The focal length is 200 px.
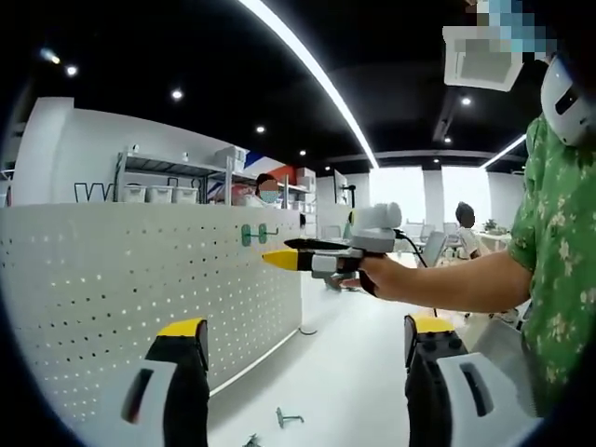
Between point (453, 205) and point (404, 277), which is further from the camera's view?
point (453, 205)

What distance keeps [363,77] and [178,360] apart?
3.000 metres

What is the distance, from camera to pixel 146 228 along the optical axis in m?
0.203

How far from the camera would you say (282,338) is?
49.0cm

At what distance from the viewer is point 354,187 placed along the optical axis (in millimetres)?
2194

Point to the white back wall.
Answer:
(93, 149)

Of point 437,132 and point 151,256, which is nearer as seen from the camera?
point 151,256

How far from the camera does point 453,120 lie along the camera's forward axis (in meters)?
2.629

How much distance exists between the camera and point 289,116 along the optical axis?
122.91 inches

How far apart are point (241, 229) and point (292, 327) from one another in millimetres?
355

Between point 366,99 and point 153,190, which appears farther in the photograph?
point 366,99

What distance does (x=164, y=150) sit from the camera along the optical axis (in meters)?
2.121

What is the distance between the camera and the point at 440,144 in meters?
3.727

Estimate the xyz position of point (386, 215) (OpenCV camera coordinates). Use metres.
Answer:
(0.114, -0.017, 0.249)

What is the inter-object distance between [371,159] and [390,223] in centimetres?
478.7

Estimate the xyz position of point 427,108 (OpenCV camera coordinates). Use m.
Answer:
(2.176, -2.081, 2.434)

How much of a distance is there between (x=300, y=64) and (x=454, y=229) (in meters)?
4.679

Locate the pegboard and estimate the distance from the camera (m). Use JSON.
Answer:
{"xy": [140, 298], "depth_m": 0.186}

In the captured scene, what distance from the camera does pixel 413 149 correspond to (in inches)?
158.55
